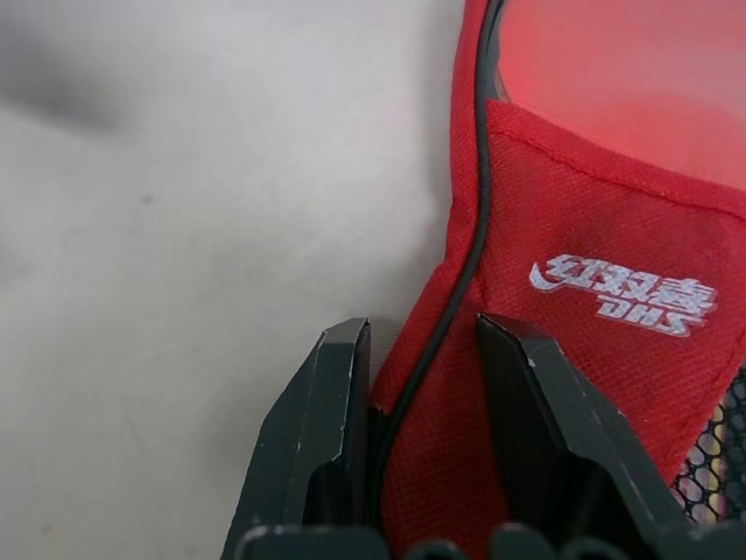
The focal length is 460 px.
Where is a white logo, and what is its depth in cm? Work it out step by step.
Pixel: (646, 300)
Opposite edges: (529, 276), (707, 312)
Span in the image = sqrt((707 - 529)**2 + (312 - 276)**2) = 182 px
Actual span ~ 3.8 cm
Depth = focal length * actual span / span in the image = 460 * 3.8 / 182 = 9.6 cm
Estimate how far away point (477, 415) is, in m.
0.092
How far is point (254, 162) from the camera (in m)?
0.121
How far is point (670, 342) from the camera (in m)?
0.095
